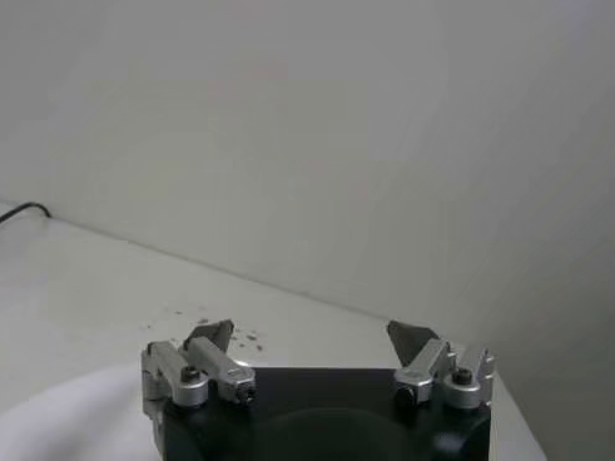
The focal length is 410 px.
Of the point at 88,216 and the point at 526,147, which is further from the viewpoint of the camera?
the point at 88,216

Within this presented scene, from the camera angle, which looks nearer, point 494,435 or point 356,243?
point 494,435

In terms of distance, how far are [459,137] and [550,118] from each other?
0.333ft

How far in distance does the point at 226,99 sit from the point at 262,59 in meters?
0.069

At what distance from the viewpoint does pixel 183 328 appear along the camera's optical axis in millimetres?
416

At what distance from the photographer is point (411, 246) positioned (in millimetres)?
540

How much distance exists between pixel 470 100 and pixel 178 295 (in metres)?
0.416

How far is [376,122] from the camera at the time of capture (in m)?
0.512

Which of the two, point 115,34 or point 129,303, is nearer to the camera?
point 129,303

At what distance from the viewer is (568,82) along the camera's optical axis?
0.471 meters

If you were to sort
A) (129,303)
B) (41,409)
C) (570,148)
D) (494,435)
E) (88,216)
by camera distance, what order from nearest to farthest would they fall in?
(41,409) → (494,435) → (129,303) → (570,148) → (88,216)

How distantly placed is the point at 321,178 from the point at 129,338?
297mm

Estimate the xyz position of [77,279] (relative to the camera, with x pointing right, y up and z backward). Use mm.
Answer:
(-263, -56, -456)

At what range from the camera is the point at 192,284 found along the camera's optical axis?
1.700ft

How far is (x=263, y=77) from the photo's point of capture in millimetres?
522

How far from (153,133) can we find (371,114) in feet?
0.976

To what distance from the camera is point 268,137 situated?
1.759 feet

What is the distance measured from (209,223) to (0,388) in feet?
1.084

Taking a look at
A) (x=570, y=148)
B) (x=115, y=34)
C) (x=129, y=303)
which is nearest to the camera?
(x=129, y=303)

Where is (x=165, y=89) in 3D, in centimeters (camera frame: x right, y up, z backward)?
(-19.2, 19.1, -54.8)

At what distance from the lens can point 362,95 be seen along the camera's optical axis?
0.507 m

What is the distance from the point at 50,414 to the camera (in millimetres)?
239

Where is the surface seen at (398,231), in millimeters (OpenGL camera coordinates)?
(118, -1, -538)
